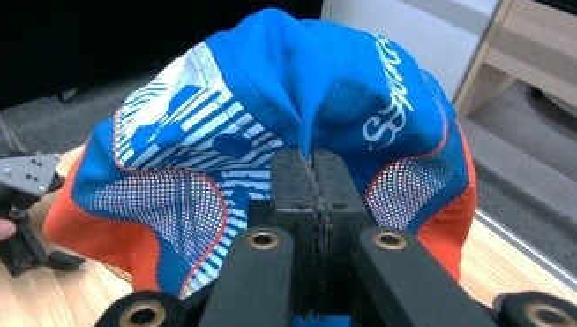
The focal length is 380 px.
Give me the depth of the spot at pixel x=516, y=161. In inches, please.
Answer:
Approx. 61.1in.
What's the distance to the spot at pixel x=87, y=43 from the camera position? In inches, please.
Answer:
Approx. 54.6in.
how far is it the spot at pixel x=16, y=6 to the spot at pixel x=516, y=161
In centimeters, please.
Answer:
Approx. 185.6cm.
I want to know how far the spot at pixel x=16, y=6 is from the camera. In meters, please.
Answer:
Approx. 1.134m.
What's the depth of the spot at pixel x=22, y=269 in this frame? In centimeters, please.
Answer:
Approx. 38.4cm.
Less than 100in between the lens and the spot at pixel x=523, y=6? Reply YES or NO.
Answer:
YES.
